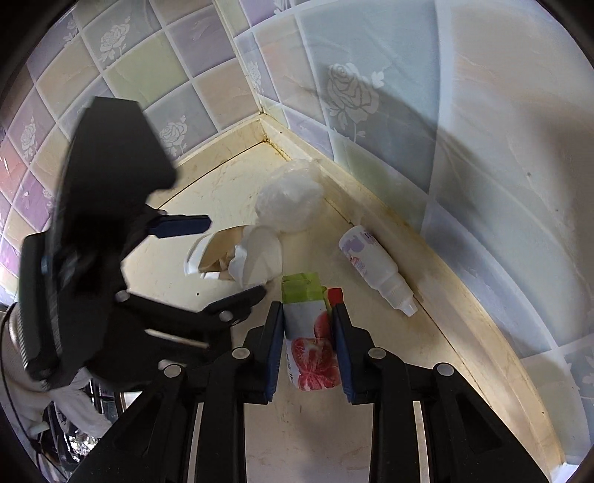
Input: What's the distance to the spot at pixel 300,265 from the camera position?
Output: 16.3 cm
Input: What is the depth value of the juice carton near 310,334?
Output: 10.2 cm
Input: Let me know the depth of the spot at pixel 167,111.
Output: 22.8 cm
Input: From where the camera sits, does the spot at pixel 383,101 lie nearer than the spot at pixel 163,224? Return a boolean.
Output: true
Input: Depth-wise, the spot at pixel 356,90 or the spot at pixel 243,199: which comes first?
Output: the spot at pixel 356,90
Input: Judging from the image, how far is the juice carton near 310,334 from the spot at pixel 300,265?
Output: 6.8 cm
